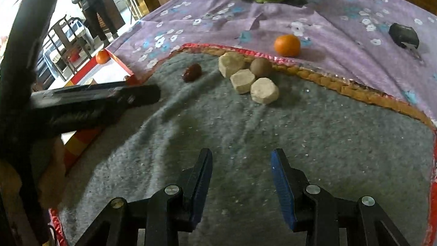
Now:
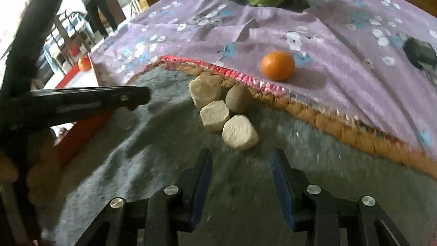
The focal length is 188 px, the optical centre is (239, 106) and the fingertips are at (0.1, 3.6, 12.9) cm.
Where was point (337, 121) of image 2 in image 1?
[336, 81]
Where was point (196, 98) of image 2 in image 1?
[226, 68]
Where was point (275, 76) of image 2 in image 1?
[285, 53]
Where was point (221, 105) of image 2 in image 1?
[247, 72]
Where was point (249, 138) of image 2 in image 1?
[273, 92]
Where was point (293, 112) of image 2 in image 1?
[302, 76]
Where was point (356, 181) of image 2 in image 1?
[357, 123]
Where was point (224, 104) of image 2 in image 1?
[250, 71]
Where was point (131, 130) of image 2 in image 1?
[165, 101]
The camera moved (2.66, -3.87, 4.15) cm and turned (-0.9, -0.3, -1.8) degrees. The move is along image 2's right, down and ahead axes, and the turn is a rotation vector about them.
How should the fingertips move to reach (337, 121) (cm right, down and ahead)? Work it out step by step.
Match in image 1: (336, 81)
Lens distortion: too large to triangulate
Depth by eye ≈ 13.9 cm
Right of the camera ≈ 8.0 cm
Down from the camera ≈ 1.2 cm
From the fingertips = (right, down, depth) - fingertips = (8.0, 1.2, 13.9) - (0.1, 3.6, 12.9) = (7.9, -2.4, 1.0) cm
Between the fingers? no
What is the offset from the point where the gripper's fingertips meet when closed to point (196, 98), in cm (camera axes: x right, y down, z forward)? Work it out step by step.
Match in image 1: (226, 68)
Lens distortion: small
With the camera's turn undone = (226, 68) rotated by (0.9, 0.3, 1.8) degrees = (228, 65)
Disparity in y = 65 - 98 = -33 px
Pixels from centre = 65 - 106 = -41 px
Depth = (focal length * move down - pixels from centre * move ahead) / disparity = (188 * (-3.87) - (-41) * 4.15) / (-33) = (-727.56 - (-170.15)) / (-33) = -557.41 / (-33) = 16.9 cm
Right of the camera = (x - centre x) * depth / focal length = (196 - 239) * 16.9 / 188 = -3.9 cm
Down from the camera = (y - centre y) * depth / focal length = (98 - 106) * 16.9 / 188 = -0.7 cm
From the fingertips = (right, down, depth) - fingertips = (-3.9, -0.7, 16.9) - (0.1, 3.6, 12.9) = (-4.0, -4.3, 4.0) cm
Between the fingers? no
